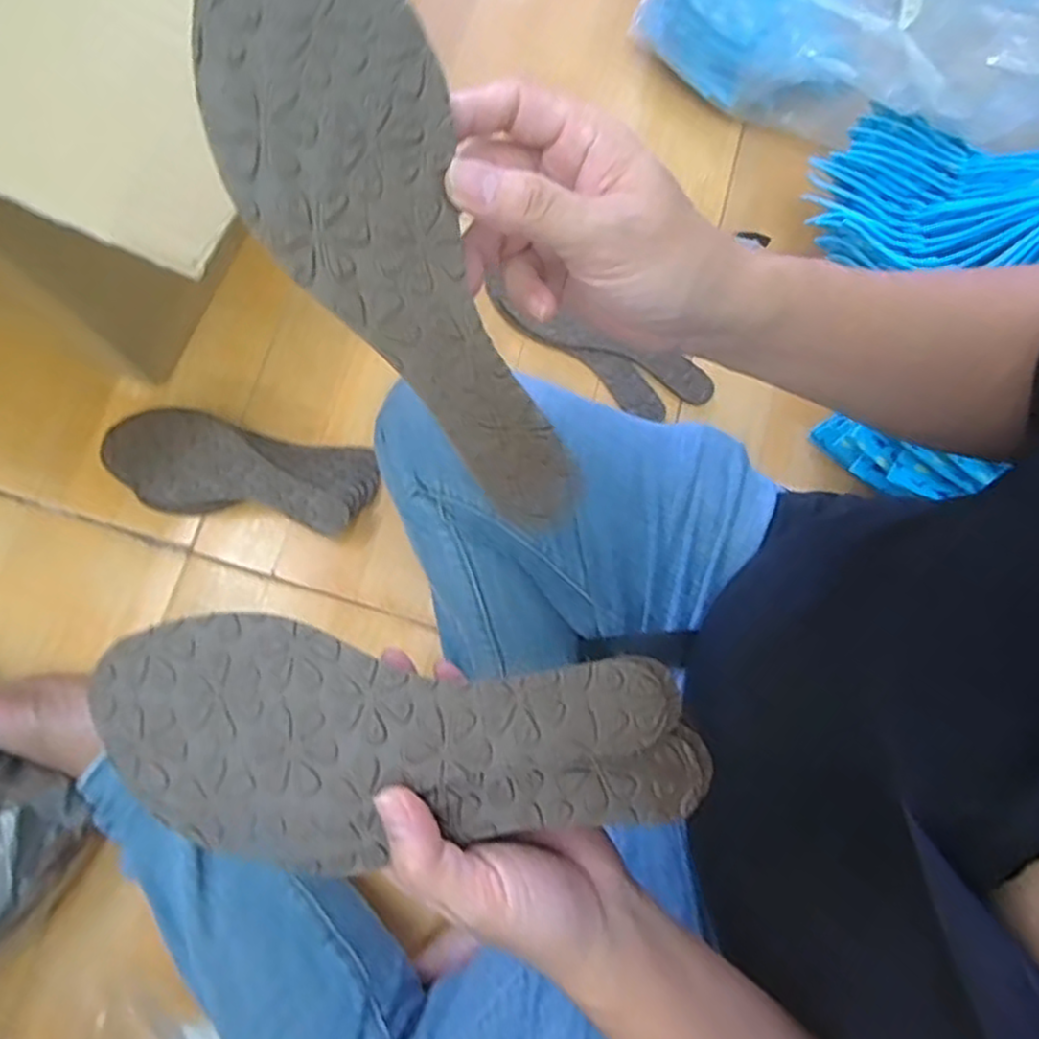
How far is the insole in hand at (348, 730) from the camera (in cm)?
28.2
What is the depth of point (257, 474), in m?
0.620
